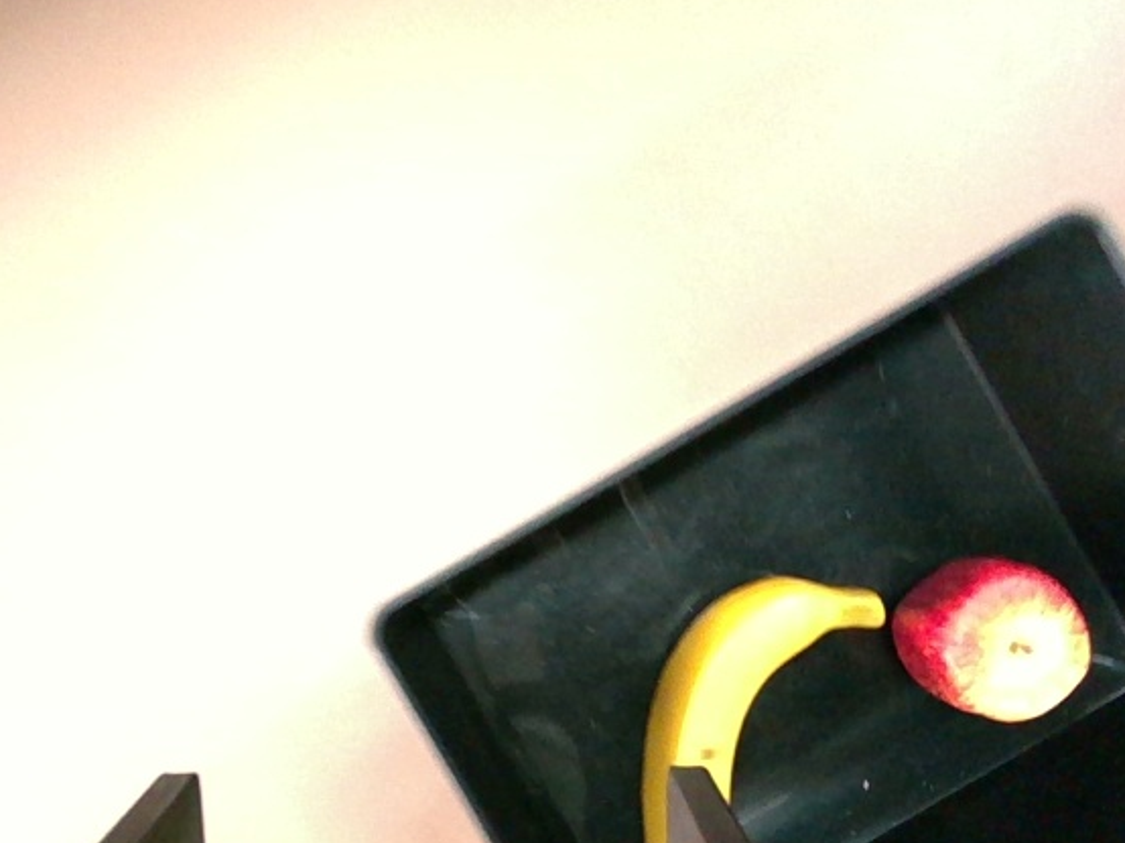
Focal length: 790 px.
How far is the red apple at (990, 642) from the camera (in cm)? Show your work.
Real size ≈ 7.1 cm
Opposite edges: (943, 701), (1046, 573)
Size in pixels = √((1046 − 943)² + (701 − 573)²) = 164 px
Distance = focal length × real size ÷ size in pixels = 790 × 7.1 ÷ 164 = 34.2 cm
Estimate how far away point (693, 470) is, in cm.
39.4
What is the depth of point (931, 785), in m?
0.39
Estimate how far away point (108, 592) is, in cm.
39.3
